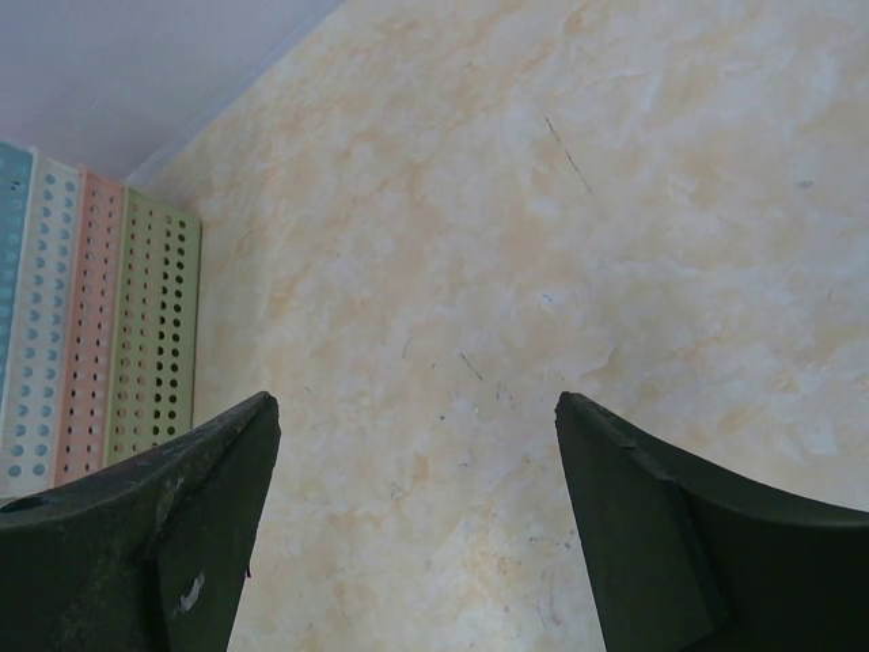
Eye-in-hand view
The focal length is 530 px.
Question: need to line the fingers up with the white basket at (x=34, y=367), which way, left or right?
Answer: left

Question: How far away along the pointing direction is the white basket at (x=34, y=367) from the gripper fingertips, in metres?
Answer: 0.160 meters

